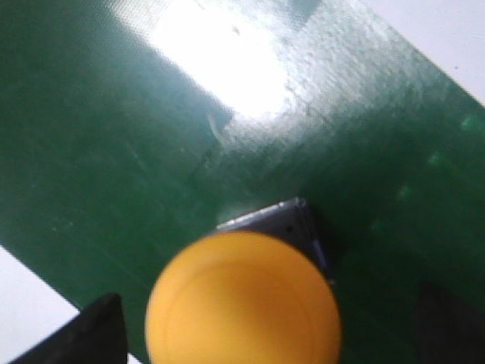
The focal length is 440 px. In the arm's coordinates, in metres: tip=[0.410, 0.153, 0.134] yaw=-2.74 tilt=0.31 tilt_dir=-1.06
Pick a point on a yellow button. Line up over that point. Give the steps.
Yellow button: at (244, 331)
Going straight down, the gripper lands at: (277, 323)
Offset right in the image ≈ -0.006 m
Offset up in the image ≈ 0.010 m
Image right, in the arm's axes = (cos(yaw), sin(yaw)) = (cos(-2.74), sin(-2.74)) = (-0.920, -0.391)
Image up, in the arm's axes = (-sin(yaw), cos(yaw)) = (0.391, -0.920)
Move = offset right × image right + offset up × image up = -0.006 × (-0.920, -0.391) + 0.010 × (0.391, -0.920) = (0.009, -0.007) m
Goal = tip + move = (0.410, 0.153) + (0.009, -0.007) = (0.419, 0.146) m
Distance to move = √(0.009² + (-0.007)²) = 0.011 m
Lined up to begin with (within 0.02 m)? 0.011 < 0.02, so yes
